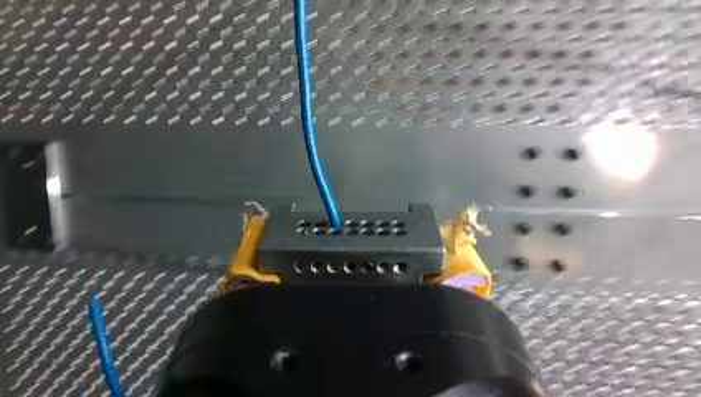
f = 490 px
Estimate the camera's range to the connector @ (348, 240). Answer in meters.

Roughly 0.114 m

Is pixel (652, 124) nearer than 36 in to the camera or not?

Yes

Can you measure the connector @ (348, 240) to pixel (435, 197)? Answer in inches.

Roughly 12.0 in

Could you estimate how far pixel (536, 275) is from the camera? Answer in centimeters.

Roughly 41.2 cm

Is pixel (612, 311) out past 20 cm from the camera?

Yes

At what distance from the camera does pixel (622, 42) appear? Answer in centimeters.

Roughly 36.9 cm

